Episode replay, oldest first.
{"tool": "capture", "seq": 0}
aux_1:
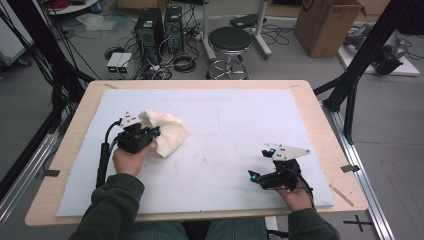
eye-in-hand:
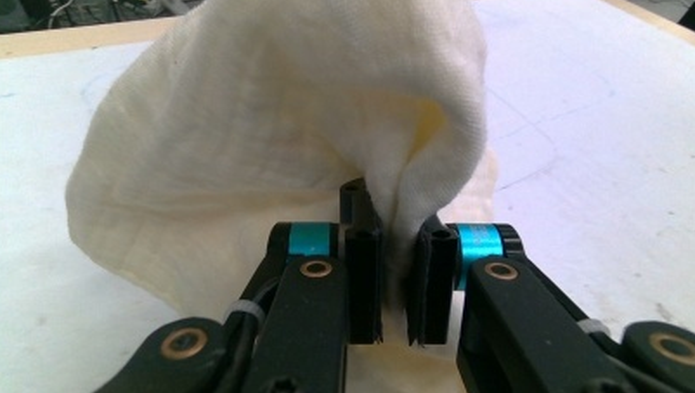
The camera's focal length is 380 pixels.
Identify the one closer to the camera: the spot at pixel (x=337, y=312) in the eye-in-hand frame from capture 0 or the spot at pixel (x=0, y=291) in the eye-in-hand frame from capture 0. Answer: The spot at pixel (x=337, y=312) in the eye-in-hand frame from capture 0 is the nearer one.
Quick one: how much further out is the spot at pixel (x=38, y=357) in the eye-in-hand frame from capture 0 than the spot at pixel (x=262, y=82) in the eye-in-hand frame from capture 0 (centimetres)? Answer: By about 5.3 centimeters.
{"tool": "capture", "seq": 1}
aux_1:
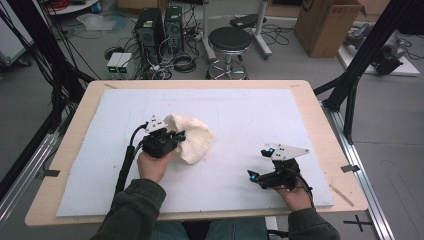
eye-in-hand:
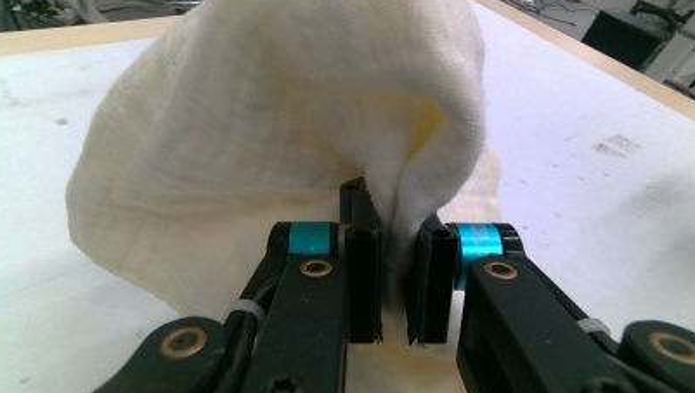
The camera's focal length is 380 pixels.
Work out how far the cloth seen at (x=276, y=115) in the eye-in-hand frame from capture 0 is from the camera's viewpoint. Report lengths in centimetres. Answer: Roughly 9.8 centimeters.
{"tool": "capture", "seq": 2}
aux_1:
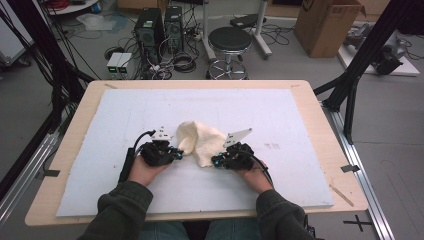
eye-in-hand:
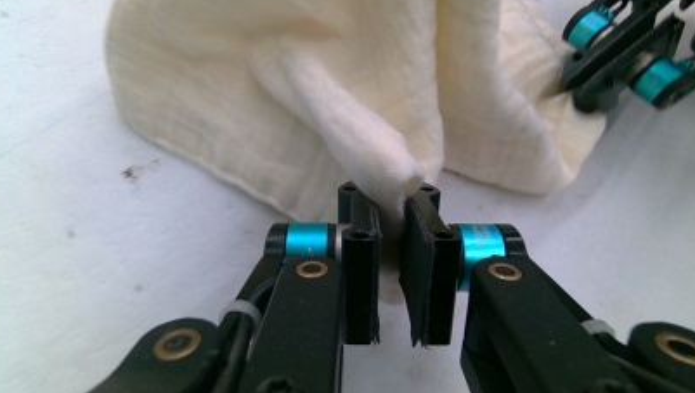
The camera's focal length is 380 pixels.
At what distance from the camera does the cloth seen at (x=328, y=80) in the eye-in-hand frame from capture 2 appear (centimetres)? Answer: It's roughly 9.8 centimeters from the lens.
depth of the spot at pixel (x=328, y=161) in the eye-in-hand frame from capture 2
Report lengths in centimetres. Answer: I'd say 11.4 centimeters.
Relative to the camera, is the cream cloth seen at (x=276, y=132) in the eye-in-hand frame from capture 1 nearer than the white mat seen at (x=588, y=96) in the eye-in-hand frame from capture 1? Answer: Yes
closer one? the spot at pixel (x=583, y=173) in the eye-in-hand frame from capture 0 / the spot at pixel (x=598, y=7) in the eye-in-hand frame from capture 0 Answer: The spot at pixel (x=583, y=173) in the eye-in-hand frame from capture 0 is nearer the lens.
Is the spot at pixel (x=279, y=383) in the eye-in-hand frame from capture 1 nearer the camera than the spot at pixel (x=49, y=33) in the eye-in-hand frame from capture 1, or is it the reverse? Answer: Closer: the spot at pixel (x=279, y=383) in the eye-in-hand frame from capture 1
